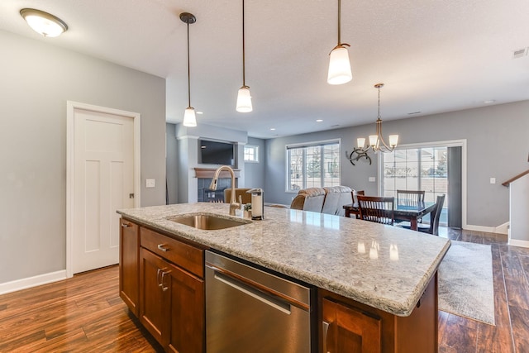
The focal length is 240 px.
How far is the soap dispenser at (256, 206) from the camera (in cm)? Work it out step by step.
Edge pixels: (255, 188), (256, 219)
Physical size ≈ 22.2 cm
Size in pixels = sqrt((256 - 255)^2 + (219 - 188)^2) = 31 px
Depth = focal length * physical size / size in pixels = 240 * 22.2 / 31 = 171.9 cm
